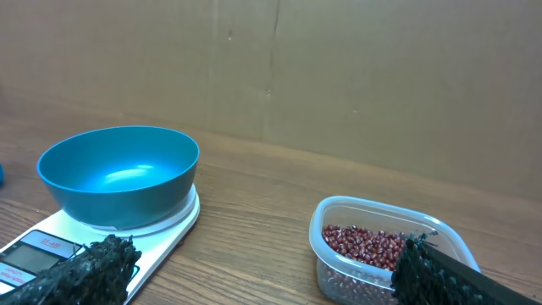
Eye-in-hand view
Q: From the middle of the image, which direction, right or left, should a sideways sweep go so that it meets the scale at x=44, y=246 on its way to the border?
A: left
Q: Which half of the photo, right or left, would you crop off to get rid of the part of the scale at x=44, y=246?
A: left
